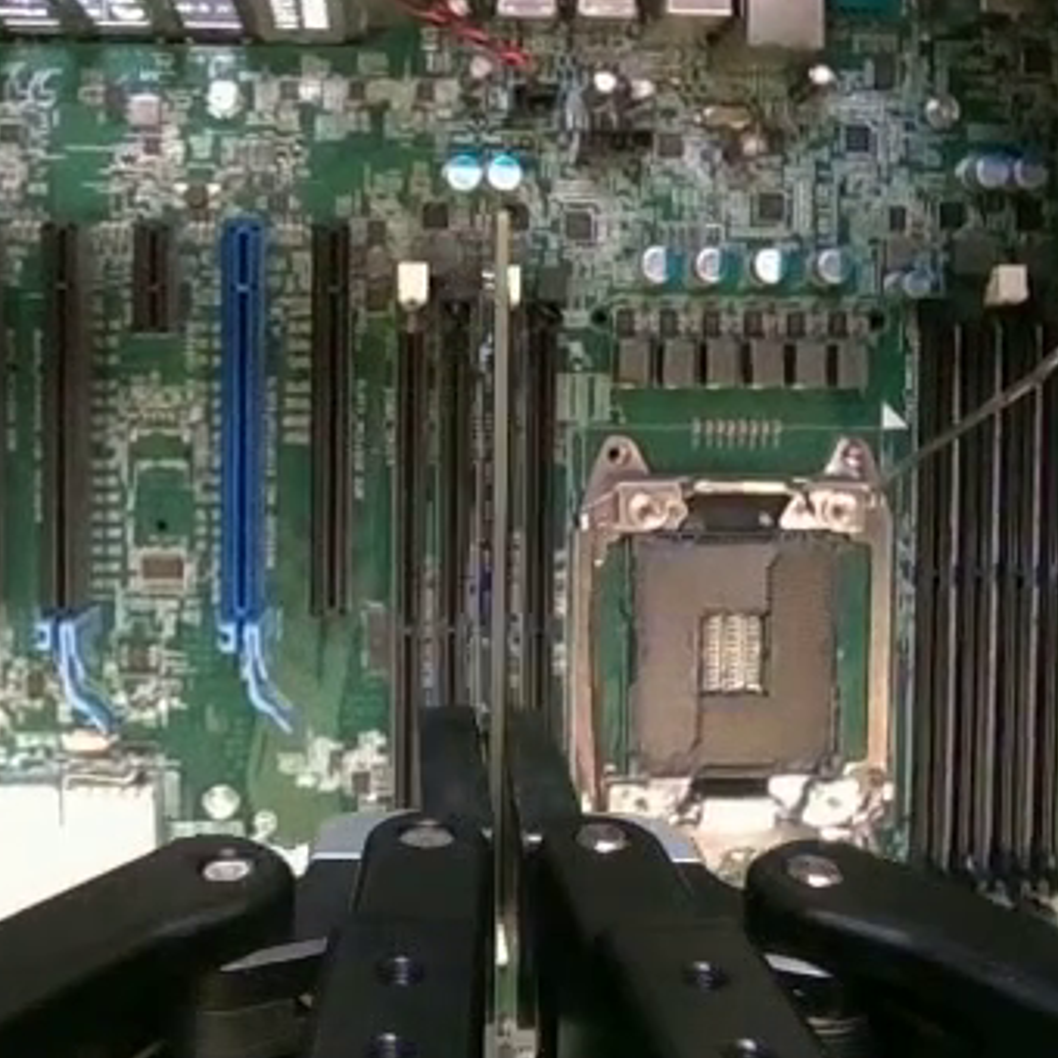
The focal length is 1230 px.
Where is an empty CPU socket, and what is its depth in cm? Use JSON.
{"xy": [729, 642], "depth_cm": 29.0}
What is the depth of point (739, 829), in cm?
28.8
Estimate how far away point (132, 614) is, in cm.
28.7
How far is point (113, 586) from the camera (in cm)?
28.7
